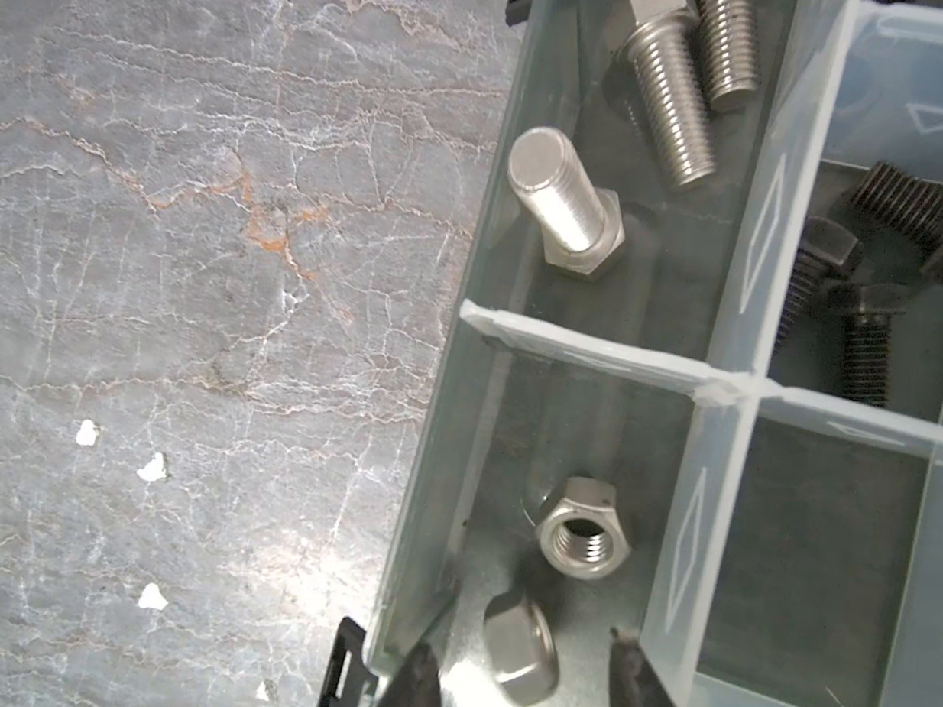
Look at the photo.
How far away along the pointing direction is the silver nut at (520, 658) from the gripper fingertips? 39 millimetres.
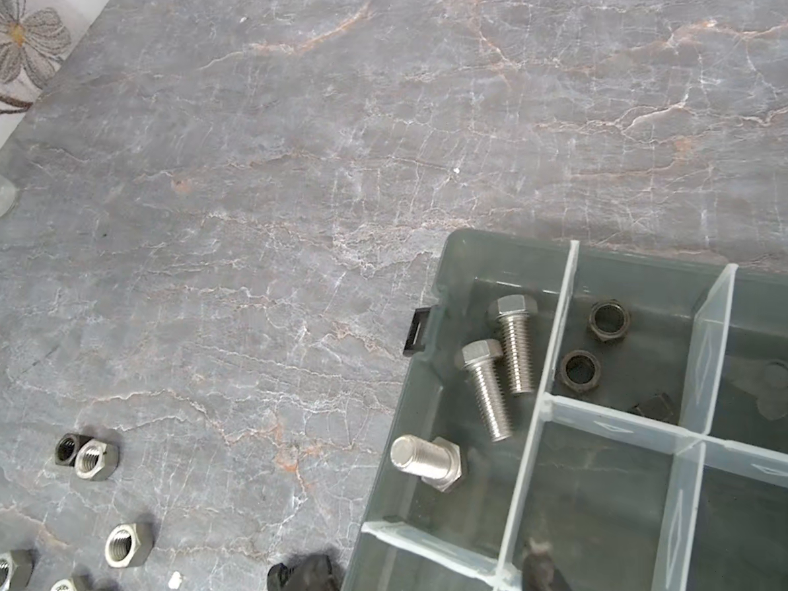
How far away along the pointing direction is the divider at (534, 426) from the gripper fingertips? 91 millimetres.
